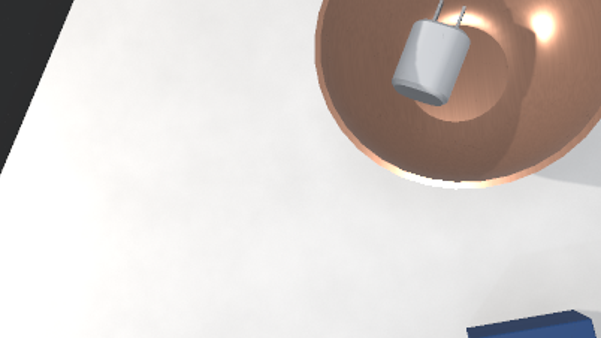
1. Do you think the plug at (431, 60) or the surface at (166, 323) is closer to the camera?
The plug at (431, 60).
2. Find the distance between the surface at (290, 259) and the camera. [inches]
10.6 inches.
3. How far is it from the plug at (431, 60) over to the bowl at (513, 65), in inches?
2.1 inches.
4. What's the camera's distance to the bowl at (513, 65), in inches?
9.6 inches.
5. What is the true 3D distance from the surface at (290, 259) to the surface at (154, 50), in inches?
6.5 inches.
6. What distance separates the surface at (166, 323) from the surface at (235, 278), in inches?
2.1 inches.
